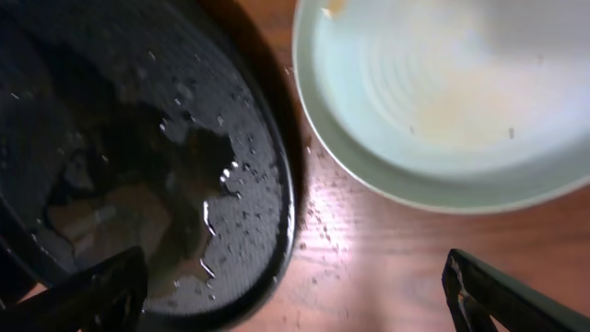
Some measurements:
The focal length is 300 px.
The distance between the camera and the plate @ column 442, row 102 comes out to 185 mm.
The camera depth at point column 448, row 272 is 94 mm.
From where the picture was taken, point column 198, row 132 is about 234 mm away.
